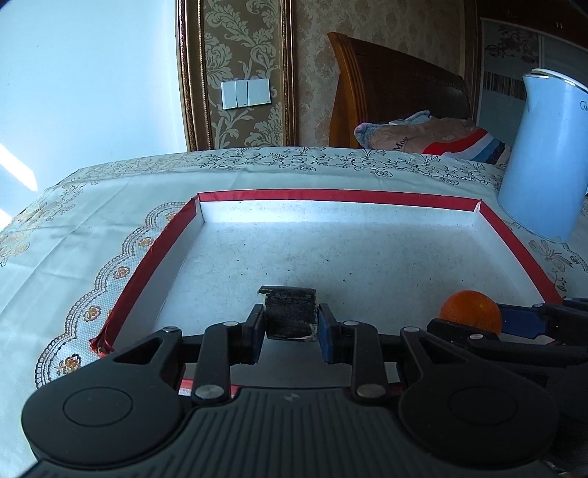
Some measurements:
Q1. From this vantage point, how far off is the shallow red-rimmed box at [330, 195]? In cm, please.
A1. 27.0

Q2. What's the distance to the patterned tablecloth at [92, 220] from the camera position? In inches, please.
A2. 12.3

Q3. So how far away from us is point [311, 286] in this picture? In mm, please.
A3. 210

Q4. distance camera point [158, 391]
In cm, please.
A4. 5.6

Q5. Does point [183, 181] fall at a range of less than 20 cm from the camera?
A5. No.

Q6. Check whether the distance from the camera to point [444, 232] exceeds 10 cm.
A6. Yes.

